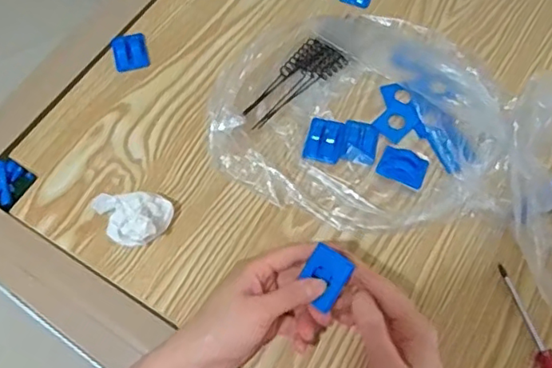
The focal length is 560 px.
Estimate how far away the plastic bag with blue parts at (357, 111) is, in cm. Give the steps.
Edge pixels: (206, 122), (509, 122)
True span ~ 29.4 cm
Span in pixels = 509 - 206 = 303 px
Distance from the camera = focal length * true span / span in pixels = 560 * 29.4 / 303 = 54.3 cm
